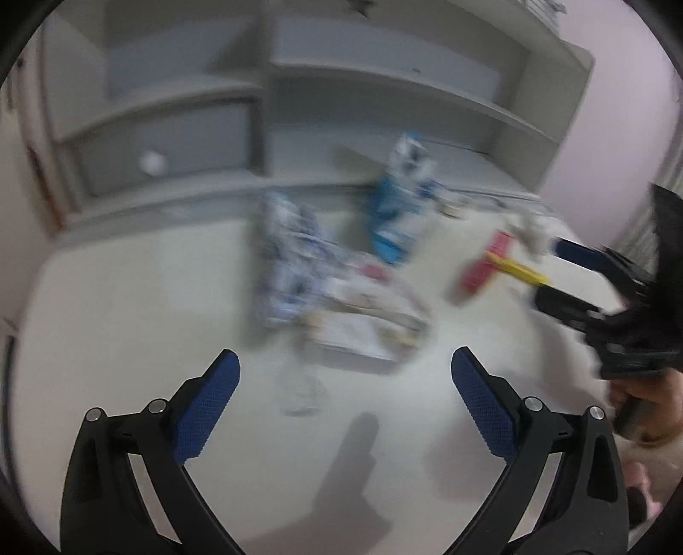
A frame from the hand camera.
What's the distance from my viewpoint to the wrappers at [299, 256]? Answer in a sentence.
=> In this image, the depth of the wrappers at [299, 256] is roughly 6.4 in.
